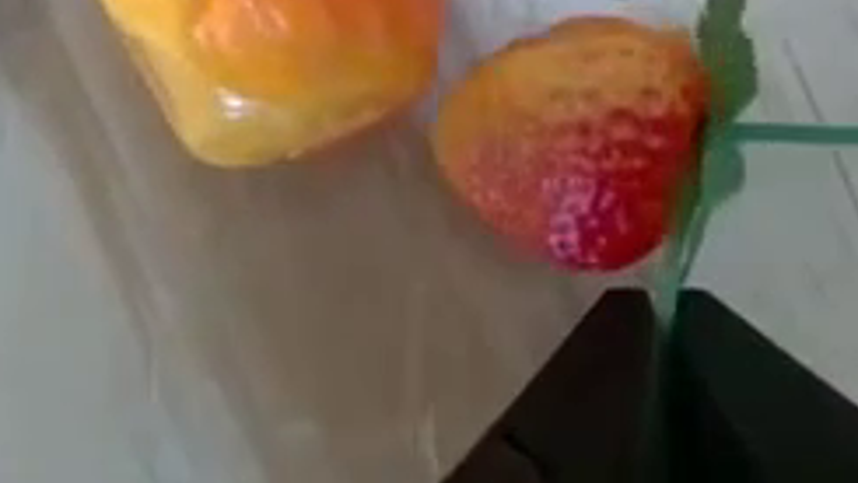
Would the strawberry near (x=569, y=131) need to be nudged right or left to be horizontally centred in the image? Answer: Left
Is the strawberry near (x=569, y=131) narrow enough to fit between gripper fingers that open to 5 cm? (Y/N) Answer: Y
